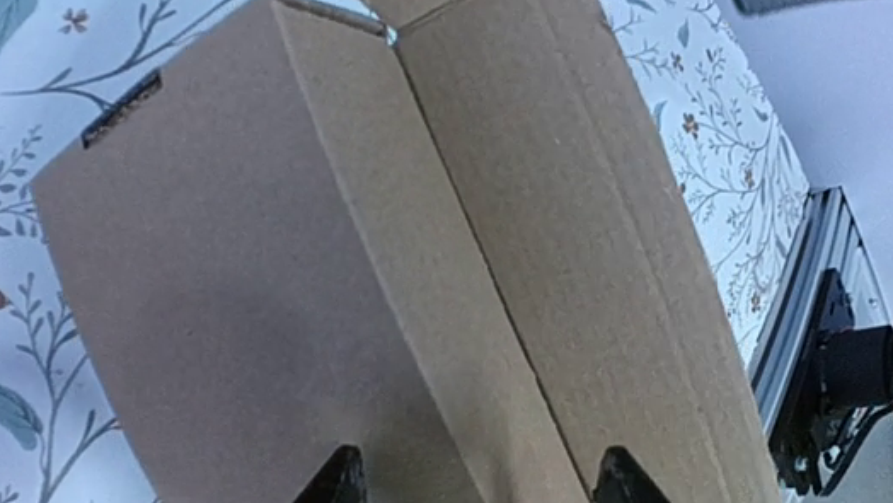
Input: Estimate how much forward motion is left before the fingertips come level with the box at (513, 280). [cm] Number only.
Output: 4.2
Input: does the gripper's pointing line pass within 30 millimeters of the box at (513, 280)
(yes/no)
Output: yes
